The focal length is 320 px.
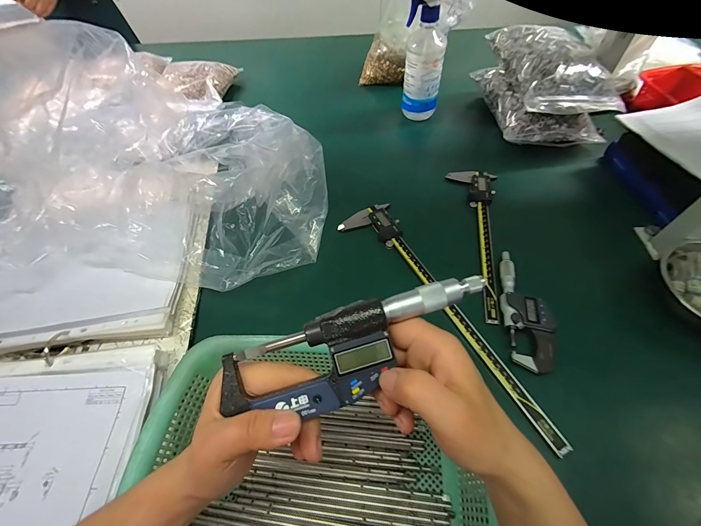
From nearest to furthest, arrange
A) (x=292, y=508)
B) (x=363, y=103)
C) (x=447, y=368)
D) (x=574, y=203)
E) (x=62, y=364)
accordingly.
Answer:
(x=447, y=368) < (x=292, y=508) < (x=62, y=364) < (x=574, y=203) < (x=363, y=103)

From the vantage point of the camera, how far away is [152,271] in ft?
1.478

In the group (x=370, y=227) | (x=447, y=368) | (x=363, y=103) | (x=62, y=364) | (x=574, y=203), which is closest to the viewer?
(x=447, y=368)

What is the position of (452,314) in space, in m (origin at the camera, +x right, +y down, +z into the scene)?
(0.129, 0.065, 0.401)

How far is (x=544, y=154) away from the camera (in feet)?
1.975

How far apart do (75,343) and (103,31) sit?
0.419 meters

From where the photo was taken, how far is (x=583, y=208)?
54.6cm

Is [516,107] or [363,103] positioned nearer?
[516,107]

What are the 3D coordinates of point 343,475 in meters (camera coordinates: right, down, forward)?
(-0.007, 0.204, 0.306)

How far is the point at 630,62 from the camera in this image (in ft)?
1.945

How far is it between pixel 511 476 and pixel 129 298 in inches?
20.85

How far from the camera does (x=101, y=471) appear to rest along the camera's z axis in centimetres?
30.4

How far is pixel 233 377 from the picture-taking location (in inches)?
7.59

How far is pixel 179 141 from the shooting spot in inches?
24.54

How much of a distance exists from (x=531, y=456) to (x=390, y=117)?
28.84 inches

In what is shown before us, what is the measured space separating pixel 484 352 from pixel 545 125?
1.435 ft

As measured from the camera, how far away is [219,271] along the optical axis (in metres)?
0.431

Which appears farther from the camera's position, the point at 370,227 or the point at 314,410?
the point at 370,227

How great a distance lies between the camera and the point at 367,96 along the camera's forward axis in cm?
80.6

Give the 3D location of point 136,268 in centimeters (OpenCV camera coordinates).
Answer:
(-29.7, 0.8, 44.3)

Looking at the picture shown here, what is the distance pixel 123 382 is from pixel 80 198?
30.3 centimetres

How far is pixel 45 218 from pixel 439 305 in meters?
0.551

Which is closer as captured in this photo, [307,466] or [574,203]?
[307,466]
